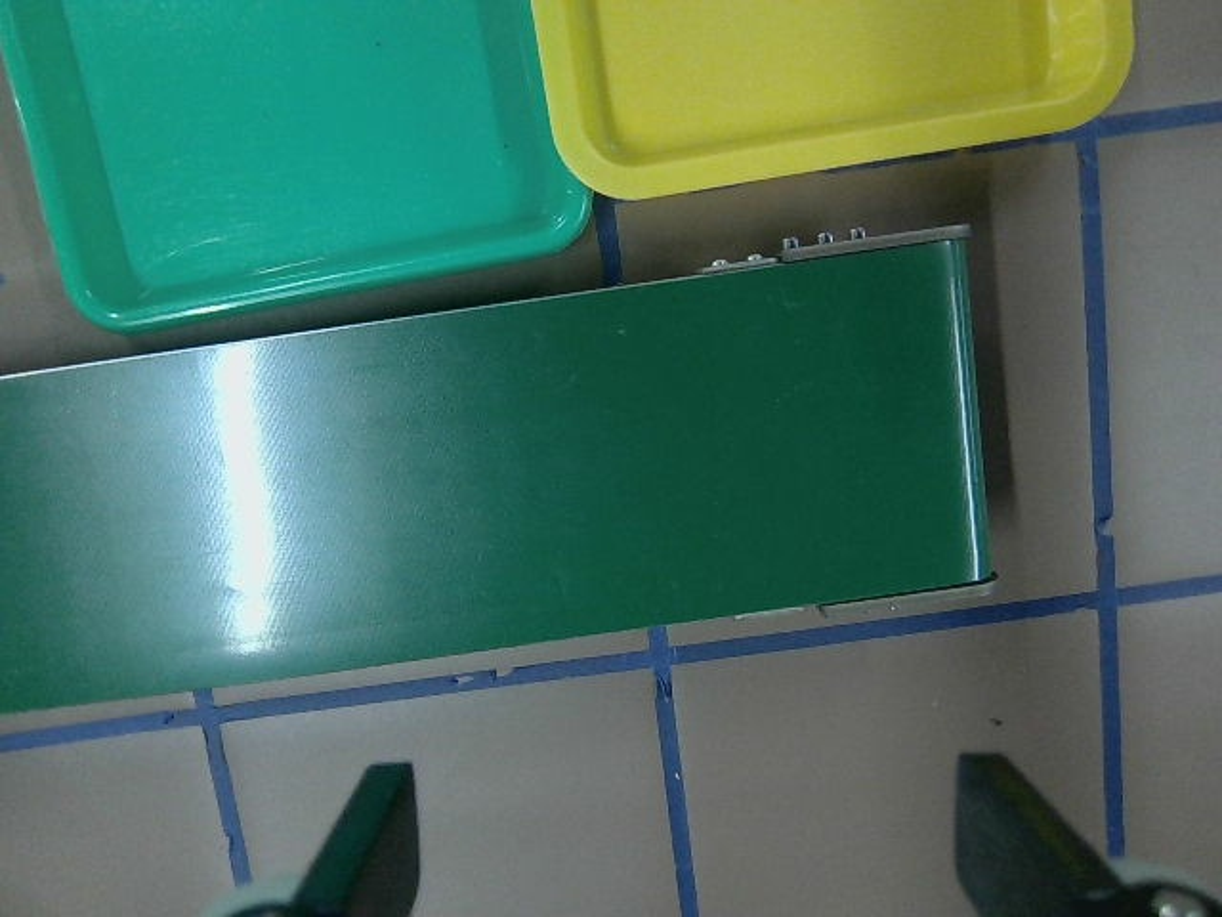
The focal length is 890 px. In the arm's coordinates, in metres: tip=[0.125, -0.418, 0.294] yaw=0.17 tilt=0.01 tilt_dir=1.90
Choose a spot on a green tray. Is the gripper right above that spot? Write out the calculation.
Green tray: pixel (239, 153)
Spot straight below the gripper: (645, 538)
Gap right in the picture ≈ -0.189 m
Gap up in the picture ≈ 0.182 m
Picture right, in the arm's axes = (cos(yaw), sin(yaw)) = (cos(0.17), sin(0.17)) = (0.986, 0.169)
Picture up, in the arm's axes = (-sin(yaw), cos(yaw)) = (-0.169, 0.986)
Move = gap right × picture right + gap up × picture up = -0.189 × (0.986, 0.169) + 0.182 × (-0.169, 0.986) = (-0.217, 0.148) m
New position = tip + move = (0.125, -0.418) + (-0.217, 0.148) = (-0.092, -0.270) m
Length of the move = √((-0.217)² + 0.148²) = 0.263 m
Lined up (within 0.02 m)? 0.263 ≥ 0.02, so no
